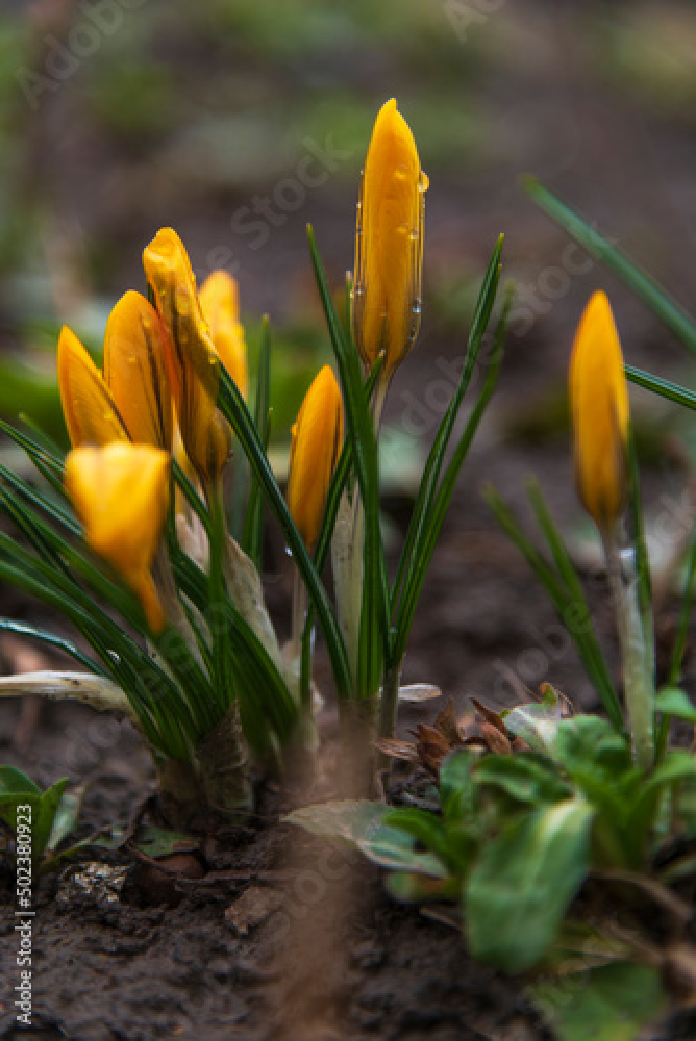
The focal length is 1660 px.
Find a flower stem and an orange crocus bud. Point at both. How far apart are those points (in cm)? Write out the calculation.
Flower stem: pixel (632, 648), depth ≈ 25.1 cm
Orange crocus bud: pixel (388, 244), depth ≈ 25.6 cm
Offset across the image ≈ 7.2 cm
Depth offset = 25.6 - 25.1 = 0.5 cm
Distance = √(offset across the image² + depth offset²) = √(7.2² + 0.5²) = 7.2 cm
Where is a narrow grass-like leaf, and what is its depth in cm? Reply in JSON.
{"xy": [367, 494], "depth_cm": 25.0}
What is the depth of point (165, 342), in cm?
25.3
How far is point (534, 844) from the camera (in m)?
0.224
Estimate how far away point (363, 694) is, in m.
0.274
